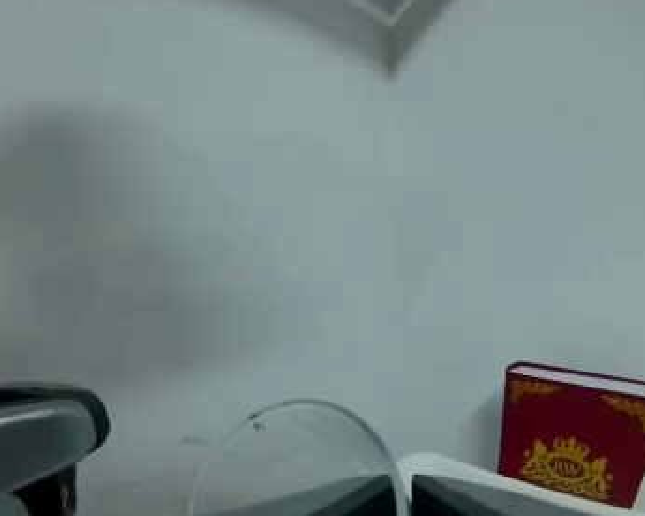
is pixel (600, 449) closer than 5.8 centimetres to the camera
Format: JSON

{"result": false}

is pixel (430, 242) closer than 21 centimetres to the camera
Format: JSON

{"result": false}

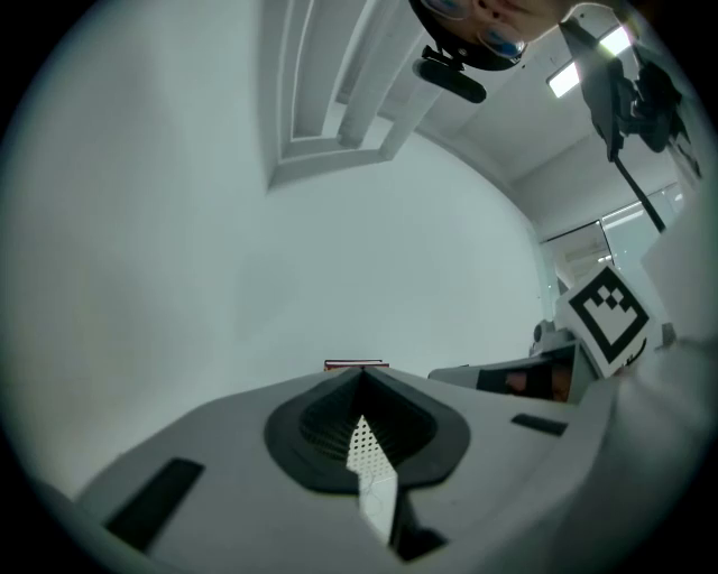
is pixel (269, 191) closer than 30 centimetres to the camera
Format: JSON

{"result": false}

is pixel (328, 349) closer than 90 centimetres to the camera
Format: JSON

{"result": true}

